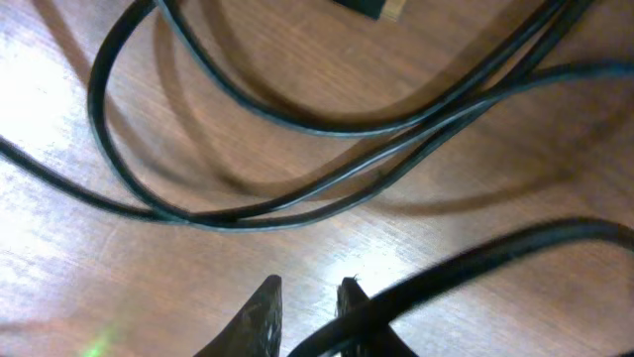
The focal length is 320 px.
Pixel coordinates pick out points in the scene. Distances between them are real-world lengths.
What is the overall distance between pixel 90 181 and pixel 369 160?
0.436ft

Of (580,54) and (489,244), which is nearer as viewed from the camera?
(580,54)

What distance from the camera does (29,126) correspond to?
0.14m

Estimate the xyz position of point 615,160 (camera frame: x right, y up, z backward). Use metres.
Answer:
(0.134, 0.009, -0.143)

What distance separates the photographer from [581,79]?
129 millimetres

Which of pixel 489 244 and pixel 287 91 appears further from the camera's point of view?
pixel 489 244

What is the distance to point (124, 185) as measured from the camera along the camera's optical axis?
15.3 cm

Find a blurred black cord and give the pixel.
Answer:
[495, 252]

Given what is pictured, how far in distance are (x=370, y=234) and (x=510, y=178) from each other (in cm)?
7.0

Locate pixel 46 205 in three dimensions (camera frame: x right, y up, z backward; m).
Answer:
(-0.136, -0.013, -0.159)

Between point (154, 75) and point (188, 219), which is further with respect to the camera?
point (188, 219)

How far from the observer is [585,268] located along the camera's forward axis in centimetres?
16.9

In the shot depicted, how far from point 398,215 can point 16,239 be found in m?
0.20

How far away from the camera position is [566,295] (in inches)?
6.98

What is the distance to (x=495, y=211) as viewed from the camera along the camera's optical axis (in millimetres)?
156

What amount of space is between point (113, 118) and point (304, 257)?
0.363ft

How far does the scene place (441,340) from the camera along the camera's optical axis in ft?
0.64

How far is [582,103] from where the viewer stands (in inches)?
5.24
